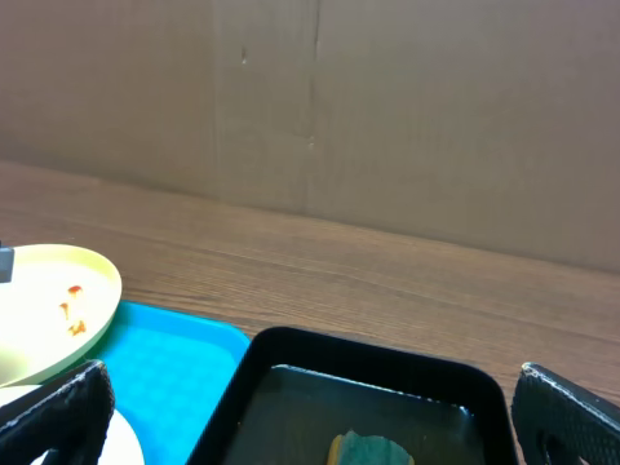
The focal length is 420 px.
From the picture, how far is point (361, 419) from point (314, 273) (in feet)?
0.713

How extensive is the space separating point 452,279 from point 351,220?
18.5 centimetres

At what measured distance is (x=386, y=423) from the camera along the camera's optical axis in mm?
309

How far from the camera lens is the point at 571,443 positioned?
0.075 m

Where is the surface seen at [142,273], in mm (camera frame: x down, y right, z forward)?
(46, -189, 474)

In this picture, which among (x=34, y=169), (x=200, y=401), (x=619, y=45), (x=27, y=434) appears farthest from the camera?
(x=34, y=169)

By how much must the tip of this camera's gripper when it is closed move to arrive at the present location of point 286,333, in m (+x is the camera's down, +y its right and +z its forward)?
(0.048, -0.019, 0.245)

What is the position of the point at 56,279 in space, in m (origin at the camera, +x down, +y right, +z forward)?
(0.046, -0.250, 0.411)

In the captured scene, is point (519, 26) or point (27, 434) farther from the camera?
point (519, 26)

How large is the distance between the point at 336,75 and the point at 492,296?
34.4 centimetres

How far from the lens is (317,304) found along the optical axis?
0.449 meters

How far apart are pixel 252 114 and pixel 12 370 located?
1.412ft

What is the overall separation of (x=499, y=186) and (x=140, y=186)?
56.8cm

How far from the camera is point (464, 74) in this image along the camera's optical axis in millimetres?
518

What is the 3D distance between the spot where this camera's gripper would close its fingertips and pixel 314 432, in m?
0.229

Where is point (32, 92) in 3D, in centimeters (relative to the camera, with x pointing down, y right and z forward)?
(-24.3, -48.0, 71.9)

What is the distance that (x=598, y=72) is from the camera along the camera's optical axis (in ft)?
1.570

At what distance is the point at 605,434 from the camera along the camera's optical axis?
0.067 metres

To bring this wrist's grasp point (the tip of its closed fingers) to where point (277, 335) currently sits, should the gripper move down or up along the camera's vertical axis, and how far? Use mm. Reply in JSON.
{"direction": "down", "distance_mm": 48}

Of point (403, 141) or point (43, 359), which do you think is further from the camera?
point (403, 141)

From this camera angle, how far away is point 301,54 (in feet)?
1.838

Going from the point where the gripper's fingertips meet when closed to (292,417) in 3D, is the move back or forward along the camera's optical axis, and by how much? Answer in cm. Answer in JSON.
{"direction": "forward", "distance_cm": 21.1}

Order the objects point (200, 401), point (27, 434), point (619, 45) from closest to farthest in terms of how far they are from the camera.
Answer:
point (27, 434) → point (200, 401) → point (619, 45)

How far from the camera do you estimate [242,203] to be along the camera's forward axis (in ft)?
2.247

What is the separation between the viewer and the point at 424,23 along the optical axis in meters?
0.506

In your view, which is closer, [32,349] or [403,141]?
[32,349]

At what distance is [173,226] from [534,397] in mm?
556
